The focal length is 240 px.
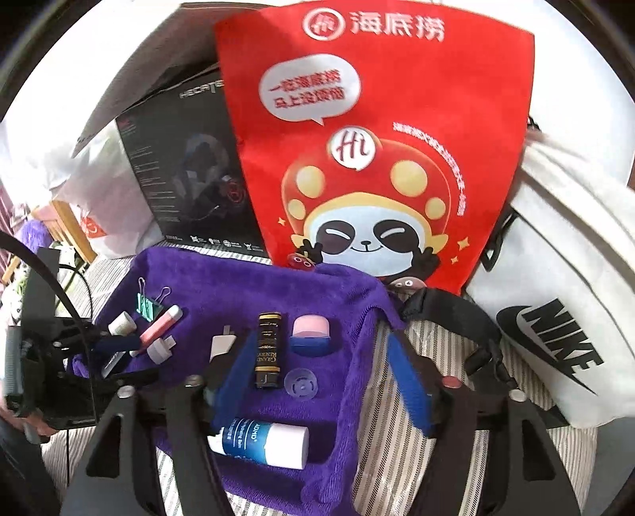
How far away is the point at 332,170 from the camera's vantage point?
0.180 metres

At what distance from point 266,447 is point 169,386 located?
0.133 meters

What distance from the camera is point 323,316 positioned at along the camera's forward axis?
23.7 cm

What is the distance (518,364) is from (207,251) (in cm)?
42.6

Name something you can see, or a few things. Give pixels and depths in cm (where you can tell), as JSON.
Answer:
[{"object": "capped jar", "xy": [310, 335], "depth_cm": 21.1}, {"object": "slim box", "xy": [269, 349], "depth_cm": 21.2}, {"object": "Nike bag", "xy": [556, 318]}, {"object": "striped cover", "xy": [397, 457], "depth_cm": 15.0}, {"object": "panda bag", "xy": [377, 159], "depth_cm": 16.3}, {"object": "clear cap", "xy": [302, 383]}]

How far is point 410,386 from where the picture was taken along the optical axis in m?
0.080

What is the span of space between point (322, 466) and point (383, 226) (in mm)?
205

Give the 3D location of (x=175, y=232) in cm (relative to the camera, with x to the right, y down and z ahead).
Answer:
(-22.9, -5.8, 32.7)

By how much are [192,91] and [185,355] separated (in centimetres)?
26.7

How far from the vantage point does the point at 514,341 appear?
7.03 inches

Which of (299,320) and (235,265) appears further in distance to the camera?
(235,265)

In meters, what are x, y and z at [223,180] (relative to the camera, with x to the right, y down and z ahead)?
(-0.106, -0.096, 0.235)

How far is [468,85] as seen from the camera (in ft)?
0.334

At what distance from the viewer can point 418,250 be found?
209 mm

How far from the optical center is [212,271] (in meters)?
0.268

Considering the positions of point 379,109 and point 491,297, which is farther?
point 491,297

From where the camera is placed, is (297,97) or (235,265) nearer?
(297,97)

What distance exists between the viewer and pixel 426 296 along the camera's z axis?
22.5 cm
